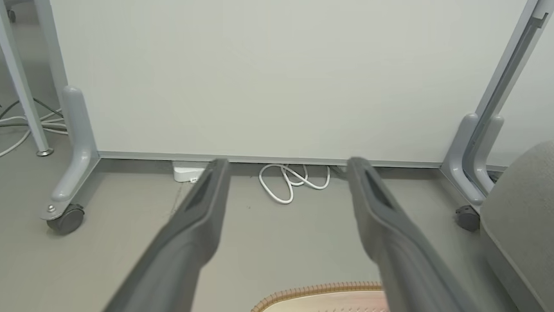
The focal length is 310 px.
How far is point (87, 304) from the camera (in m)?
0.517
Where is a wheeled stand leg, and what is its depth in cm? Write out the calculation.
Position in the image: (63, 213)
Opposite edges: (61, 233), (85, 104)
Size in pixels = √((85 − 61)² + (233 − 104)²) = 131 px
Actual size ≈ 27.2 cm
Depth = focal length × actual size / size in pixels = 310 × 27.2 / 131 = 64.4 cm
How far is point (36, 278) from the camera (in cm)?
54.0
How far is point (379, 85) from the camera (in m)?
0.730
